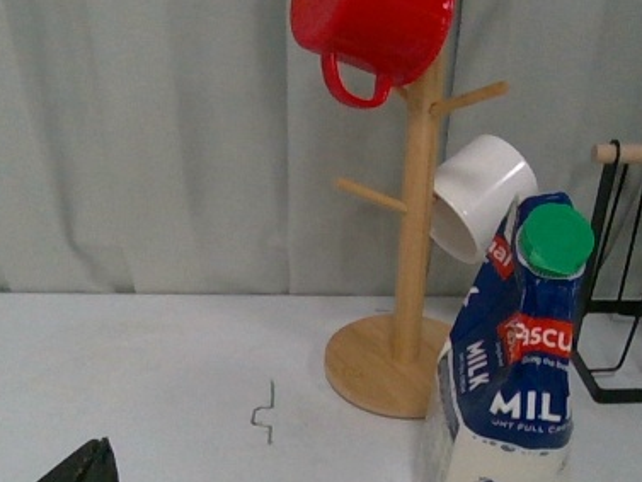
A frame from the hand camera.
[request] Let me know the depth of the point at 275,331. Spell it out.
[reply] fifty-nine centimetres
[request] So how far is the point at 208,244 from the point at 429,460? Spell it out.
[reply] twenty-nine centimetres
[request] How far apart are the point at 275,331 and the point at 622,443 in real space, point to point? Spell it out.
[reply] twenty-nine centimetres
